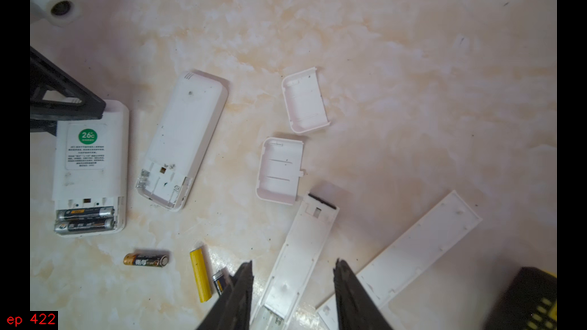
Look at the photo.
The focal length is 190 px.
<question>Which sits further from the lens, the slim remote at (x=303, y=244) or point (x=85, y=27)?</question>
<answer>Point (x=85, y=27).</answer>
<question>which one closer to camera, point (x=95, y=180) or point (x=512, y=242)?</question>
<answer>Point (x=512, y=242).</answer>
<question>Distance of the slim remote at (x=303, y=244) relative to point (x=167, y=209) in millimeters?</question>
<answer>Roughly 138 mm.</answer>
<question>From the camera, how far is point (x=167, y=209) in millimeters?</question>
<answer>Roughly 185 mm.</answer>
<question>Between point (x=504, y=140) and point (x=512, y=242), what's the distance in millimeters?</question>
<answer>Roughly 76 mm.</answer>
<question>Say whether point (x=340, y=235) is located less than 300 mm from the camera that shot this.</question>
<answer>Yep.</answer>
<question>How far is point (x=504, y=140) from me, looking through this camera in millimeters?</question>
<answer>Roughly 161 mm.</answer>
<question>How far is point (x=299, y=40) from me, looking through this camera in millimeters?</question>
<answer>Roughly 198 mm.</answer>
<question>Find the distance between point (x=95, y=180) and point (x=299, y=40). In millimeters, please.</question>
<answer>Roughly 250 mm.</answer>
